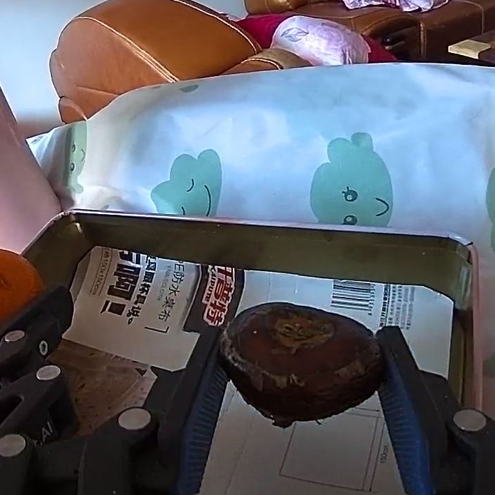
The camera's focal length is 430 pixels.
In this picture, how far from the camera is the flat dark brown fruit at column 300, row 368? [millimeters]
Relative to the camera, the flat dark brown fruit at column 300, row 368 sits at a depth of 94mm.
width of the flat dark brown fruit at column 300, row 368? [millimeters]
In reality, the flat dark brown fruit at column 300, row 368 is 37mm wide.
